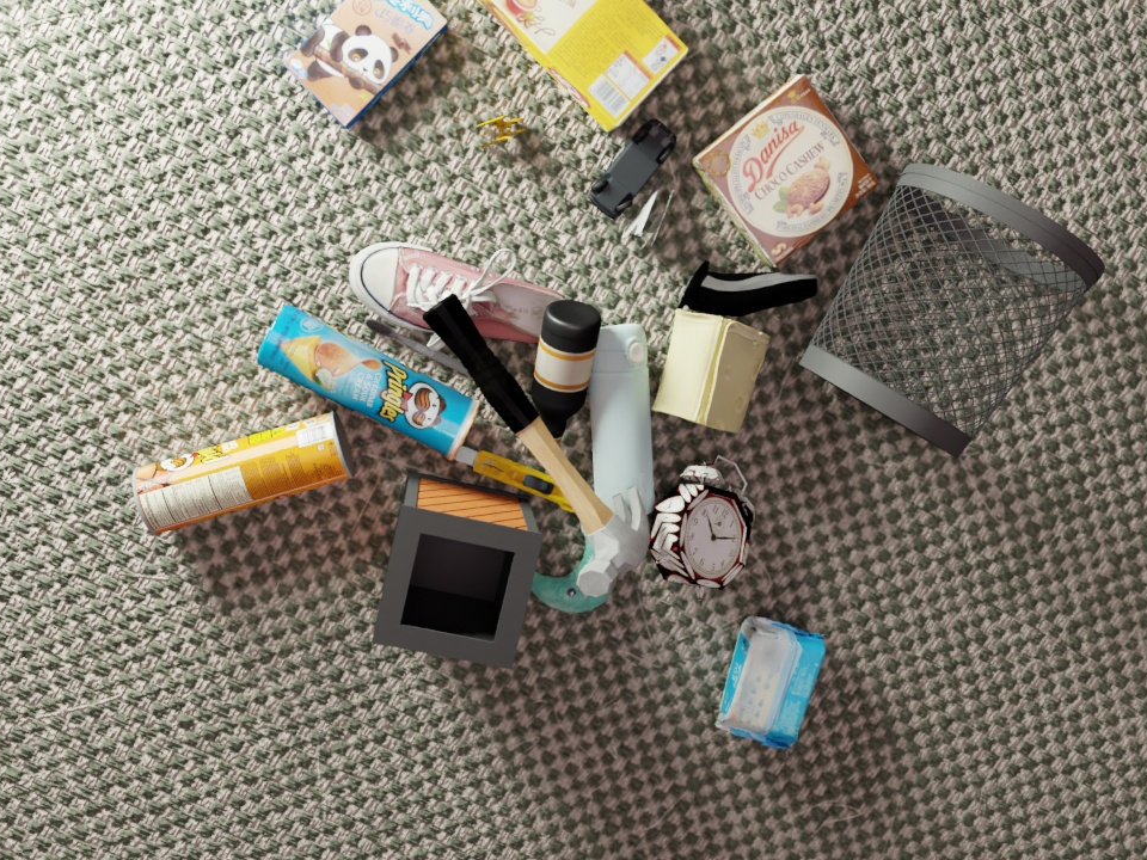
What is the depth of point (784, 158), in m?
1.149
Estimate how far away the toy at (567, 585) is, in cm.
122.9
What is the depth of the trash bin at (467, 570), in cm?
114.2
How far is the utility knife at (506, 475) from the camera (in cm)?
121.5
